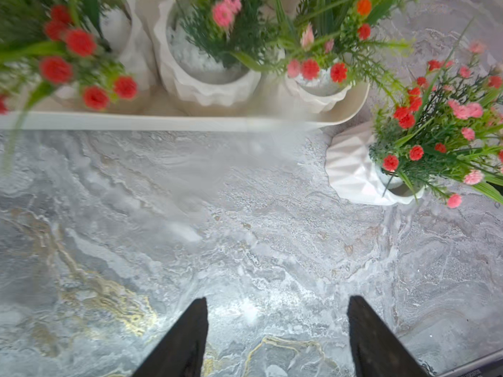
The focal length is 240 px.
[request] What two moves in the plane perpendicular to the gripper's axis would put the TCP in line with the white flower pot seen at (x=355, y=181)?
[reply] Move the gripper 8.0 centimeters right and 3.7 centimeters down.
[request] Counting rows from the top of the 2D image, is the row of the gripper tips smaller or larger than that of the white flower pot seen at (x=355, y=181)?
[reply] The row number is larger for the gripper tips.
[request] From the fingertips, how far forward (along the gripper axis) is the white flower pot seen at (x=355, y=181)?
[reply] 16.3 centimeters.
